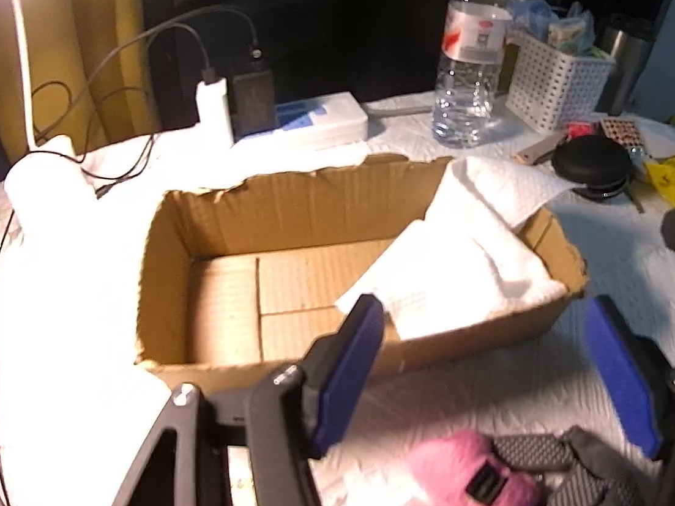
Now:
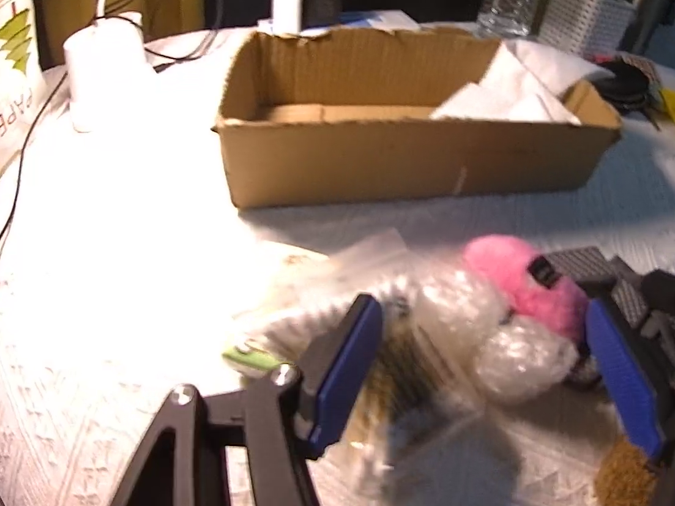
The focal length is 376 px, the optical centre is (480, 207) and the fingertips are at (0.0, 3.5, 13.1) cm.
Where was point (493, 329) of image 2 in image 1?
out of view
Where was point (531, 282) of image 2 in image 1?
[470, 502]
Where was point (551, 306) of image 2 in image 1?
out of view
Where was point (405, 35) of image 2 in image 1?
[330, 173]
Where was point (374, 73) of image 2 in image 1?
[305, 217]
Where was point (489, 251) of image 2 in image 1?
[428, 467]
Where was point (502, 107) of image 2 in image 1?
[450, 250]
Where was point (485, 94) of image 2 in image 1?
[431, 231]
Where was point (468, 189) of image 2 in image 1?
[412, 365]
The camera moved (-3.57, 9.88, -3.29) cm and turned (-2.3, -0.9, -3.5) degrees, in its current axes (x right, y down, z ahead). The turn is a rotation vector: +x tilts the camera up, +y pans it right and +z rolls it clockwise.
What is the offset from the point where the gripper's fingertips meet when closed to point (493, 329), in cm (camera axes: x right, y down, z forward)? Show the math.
Match in image 1: out of view, so can't triangulate
Depth ≈ 14.5 cm
Right of the camera ≈ 0.5 cm
Down from the camera ≈ 4.9 cm
From the fingertips = (right, down, depth) - fingertips = (0.5, 4.9, 14.5) - (0.0, 3.5, 13.1) = (0.5, 1.4, 1.4) cm
Between the fingers? maybe
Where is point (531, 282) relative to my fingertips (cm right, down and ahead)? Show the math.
Match in image 1: (470, 502)
Lens distortion: too large to triangulate
Depth ≈ 17.7 cm
Right of the camera = (x - centre x) · depth / focal length = (531 - 480) · 17.7 / 376 = 2.4 cm
Down from the camera = (y - centre y) · depth / focal length = (282 - 207) · 17.7 / 376 = 3.5 cm
From the fingertips = (right, down, depth) - fingertips = (2.4, 3.5, 17.7) - (0.0, 3.5, 13.1) = (2.4, 0.0, 4.6) cm
Between the fingers? no
